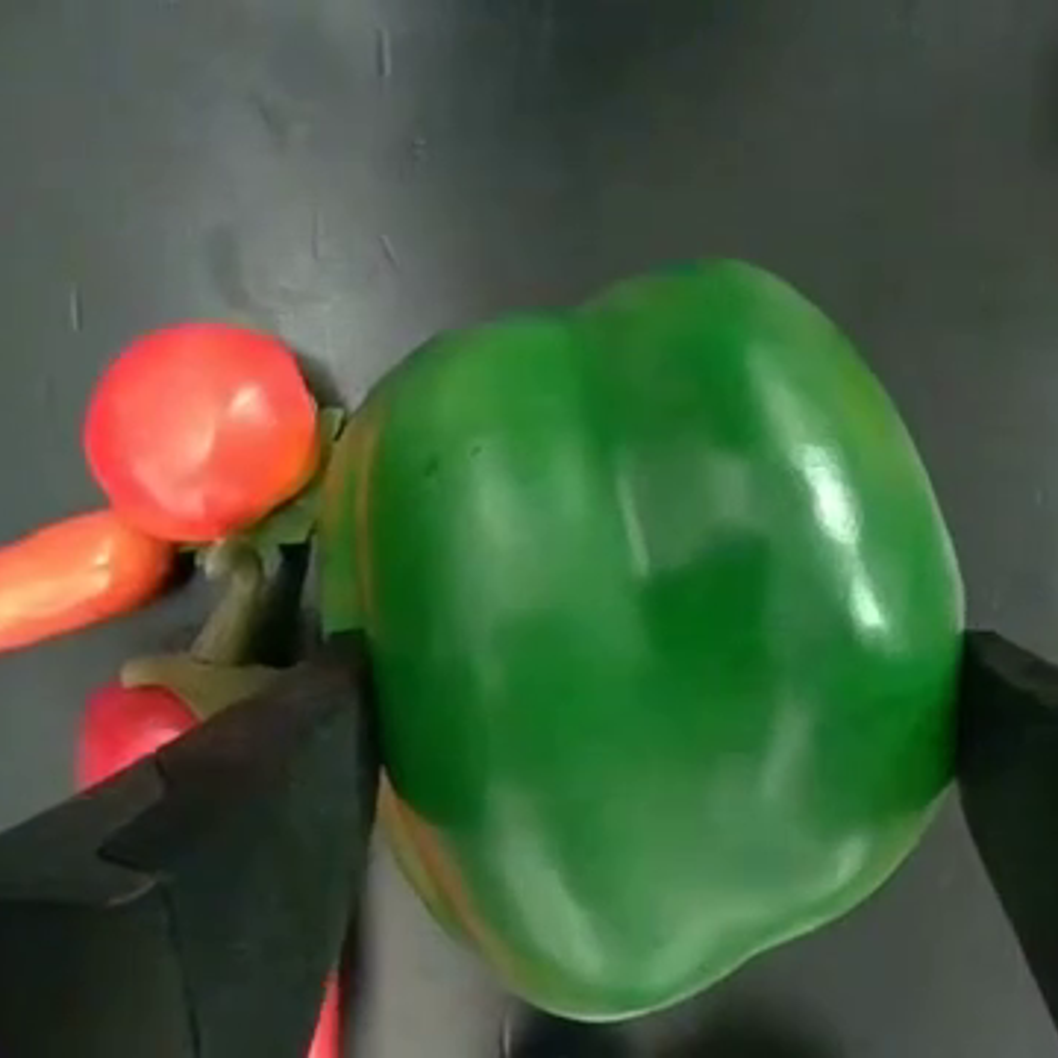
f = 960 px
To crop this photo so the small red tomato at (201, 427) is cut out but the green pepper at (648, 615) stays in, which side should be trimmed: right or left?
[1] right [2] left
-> [2]
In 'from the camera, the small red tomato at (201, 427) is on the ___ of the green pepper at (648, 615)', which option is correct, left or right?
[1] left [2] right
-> [1]
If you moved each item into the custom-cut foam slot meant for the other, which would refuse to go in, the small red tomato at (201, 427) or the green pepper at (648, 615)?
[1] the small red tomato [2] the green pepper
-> [2]
